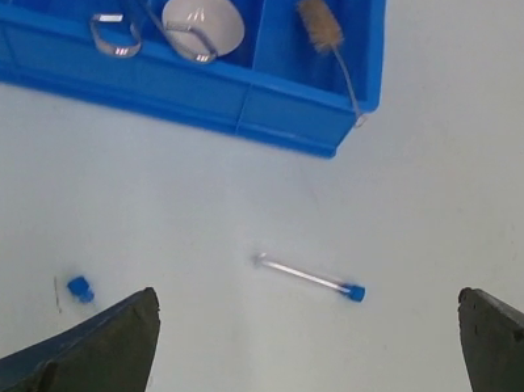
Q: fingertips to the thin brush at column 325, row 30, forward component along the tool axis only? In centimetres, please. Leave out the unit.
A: 32.6
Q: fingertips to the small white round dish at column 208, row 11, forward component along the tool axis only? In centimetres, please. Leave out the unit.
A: 33.1
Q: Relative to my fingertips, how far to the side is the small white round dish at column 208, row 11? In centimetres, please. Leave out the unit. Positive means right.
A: -8.3
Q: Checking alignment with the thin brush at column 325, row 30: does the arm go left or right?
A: right
